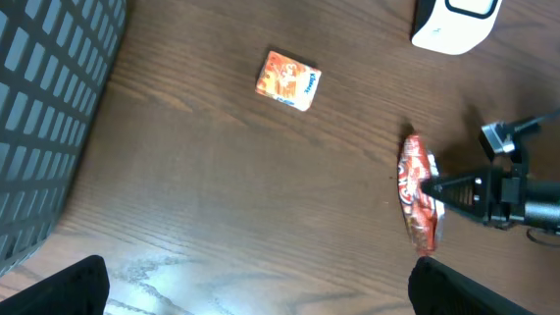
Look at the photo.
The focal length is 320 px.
Q1. I'm curious how wide the orange snack packet at (288, 78) is. Measure in centimetres. Digits only.
A1. 7.5

Q2. what depth is the orange snack packet at (288, 78) at
Measure in centimetres. Digits only.
A2. 41.6

